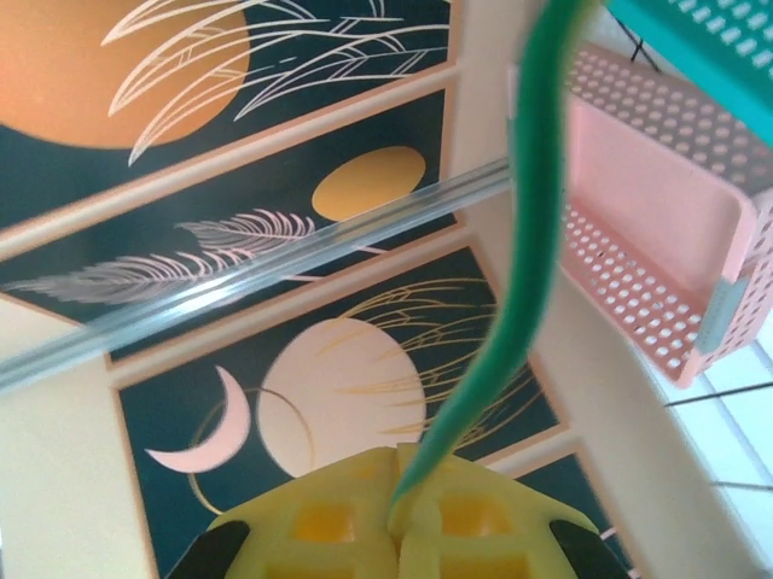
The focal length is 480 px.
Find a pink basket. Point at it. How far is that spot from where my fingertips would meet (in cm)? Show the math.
Where the fingertips would meet: at (396, 470), depth ≈ 9.3 cm
Pink basket: at (669, 217), depth ≈ 45.4 cm
Ahead = object depth − fingertip depth = 45.4 − 9.3 = 36.1 cm
Right of the fingertips ≈ 27.0 cm
Down from the fingertips ≈ -10.8 cm
Total distance = √(ahead² + right² + down²) = √(36.1² + 27.0² + (-10.8)²) = 46.4 cm
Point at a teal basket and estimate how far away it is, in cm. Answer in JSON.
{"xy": [718, 41], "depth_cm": 23.7}
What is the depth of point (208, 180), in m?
0.562
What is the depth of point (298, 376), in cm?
73.9
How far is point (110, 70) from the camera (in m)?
0.395
